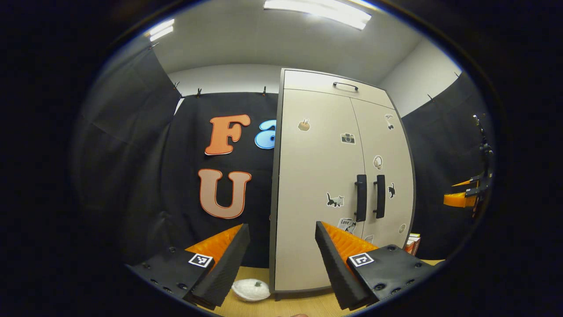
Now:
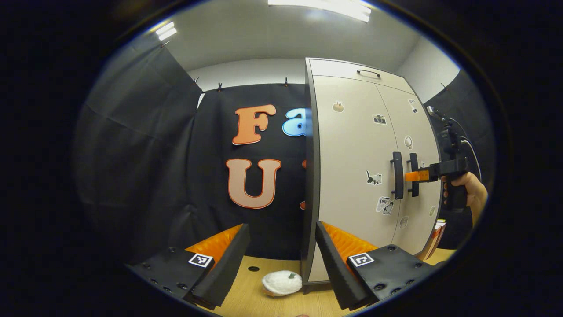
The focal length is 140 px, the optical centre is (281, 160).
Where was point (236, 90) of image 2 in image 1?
[214, 97]
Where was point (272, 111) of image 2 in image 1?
[247, 121]
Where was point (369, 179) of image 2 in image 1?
[330, 202]
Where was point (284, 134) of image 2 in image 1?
[256, 146]
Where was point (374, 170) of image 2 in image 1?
[336, 192]
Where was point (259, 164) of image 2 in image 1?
[230, 175]
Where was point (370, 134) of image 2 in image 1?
[335, 154]
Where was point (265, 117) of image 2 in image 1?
[238, 127]
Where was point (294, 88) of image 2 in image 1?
[271, 98]
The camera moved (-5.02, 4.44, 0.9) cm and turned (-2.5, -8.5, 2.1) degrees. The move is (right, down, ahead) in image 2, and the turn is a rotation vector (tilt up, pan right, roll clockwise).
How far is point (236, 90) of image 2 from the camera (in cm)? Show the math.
Same point in image 1: (214, 97)
Lens distortion: too large to triangulate
Depth by eye ~ 91.2 cm
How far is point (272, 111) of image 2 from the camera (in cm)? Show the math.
Same point in image 1: (247, 121)
Lens distortion: too large to triangulate
Depth by eye ~ 84.6 cm
